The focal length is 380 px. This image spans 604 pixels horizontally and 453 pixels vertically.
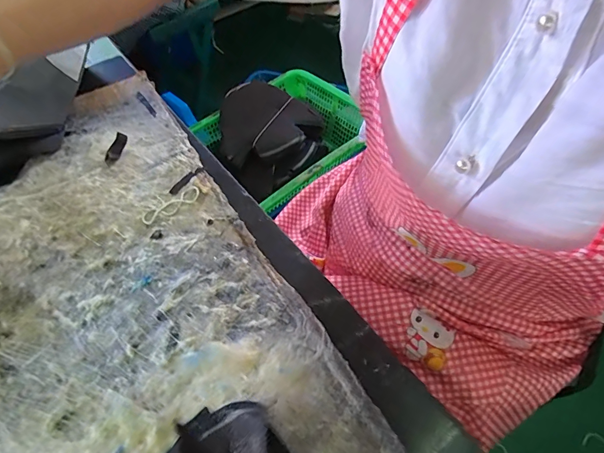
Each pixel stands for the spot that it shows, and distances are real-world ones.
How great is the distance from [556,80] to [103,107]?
441mm

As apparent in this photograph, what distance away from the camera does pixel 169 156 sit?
0.382 m

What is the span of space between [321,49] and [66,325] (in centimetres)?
231.5

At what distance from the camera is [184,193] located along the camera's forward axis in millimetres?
355

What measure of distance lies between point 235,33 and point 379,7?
77.99 inches

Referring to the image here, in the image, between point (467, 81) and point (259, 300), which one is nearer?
point (467, 81)

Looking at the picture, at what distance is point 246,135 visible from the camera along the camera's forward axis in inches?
32.08

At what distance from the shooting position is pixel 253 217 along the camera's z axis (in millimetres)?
345

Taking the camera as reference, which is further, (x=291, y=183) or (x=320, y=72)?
(x=320, y=72)

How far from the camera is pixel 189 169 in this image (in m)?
0.376

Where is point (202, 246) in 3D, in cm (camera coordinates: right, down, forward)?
(-8.4, 1.7, 32.0)

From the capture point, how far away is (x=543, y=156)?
189 millimetres

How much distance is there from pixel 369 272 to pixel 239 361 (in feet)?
0.611

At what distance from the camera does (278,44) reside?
2.128 metres

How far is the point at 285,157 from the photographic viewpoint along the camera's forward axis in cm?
79.4

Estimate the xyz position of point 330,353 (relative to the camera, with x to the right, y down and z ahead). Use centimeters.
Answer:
(1.9, 8.7, 26.3)

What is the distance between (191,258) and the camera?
0.312m

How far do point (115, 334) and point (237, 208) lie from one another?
14.2 cm

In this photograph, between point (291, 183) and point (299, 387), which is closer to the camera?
point (299, 387)

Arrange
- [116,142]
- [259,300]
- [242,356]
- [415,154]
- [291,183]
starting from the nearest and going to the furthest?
1. [415,154]
2. [242,356]
3. [259,300]
4. [116,142]
5. [291,183]

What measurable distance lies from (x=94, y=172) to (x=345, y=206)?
271mm

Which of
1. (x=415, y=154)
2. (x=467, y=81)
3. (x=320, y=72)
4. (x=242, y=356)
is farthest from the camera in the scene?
(x=320, y=72)

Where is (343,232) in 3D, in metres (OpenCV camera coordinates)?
(0.047, 0.007, 0.445)
